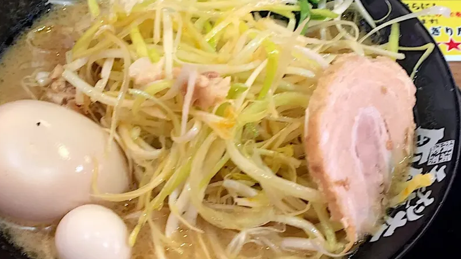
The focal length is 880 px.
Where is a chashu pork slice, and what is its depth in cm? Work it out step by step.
Position in the image: (358, 137)
Endpoints: (348, 240), (368, 58)
Size in the image = √((368 - 348)² + (240 - 58)²) = 183 px
True size ≈ 6.3 cm
Depth = focal length × true size / size in the image = 880 × 6.3 / 183 = 30.3 cm
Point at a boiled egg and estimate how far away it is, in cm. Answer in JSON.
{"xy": [41, 161], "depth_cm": 29.5}
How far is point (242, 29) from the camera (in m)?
0.33
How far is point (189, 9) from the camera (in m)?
0.34
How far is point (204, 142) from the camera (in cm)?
30.3
